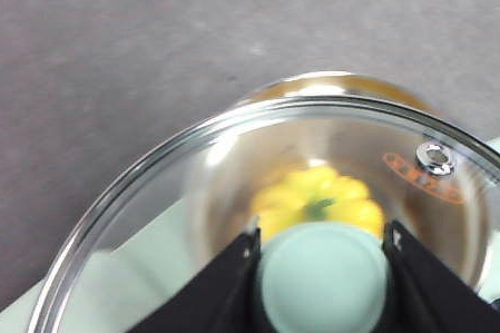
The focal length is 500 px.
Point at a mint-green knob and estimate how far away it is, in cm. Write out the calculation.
Position in the image: (323, 296)
Edge pixels: (255, 295), (388, 295)
Span in the image = 388 − 255 = 133 px
Physical span ≈ 2.6 cm
Distance from the camera = focal length × physical span ÷ span in the image = 500 × 2.6 ÷ 133 = 9.8 cm
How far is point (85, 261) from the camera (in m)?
0.142
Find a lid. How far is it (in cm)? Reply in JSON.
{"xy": [361, 163], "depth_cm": 16.9}
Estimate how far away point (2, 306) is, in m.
0.341
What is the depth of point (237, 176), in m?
0.163
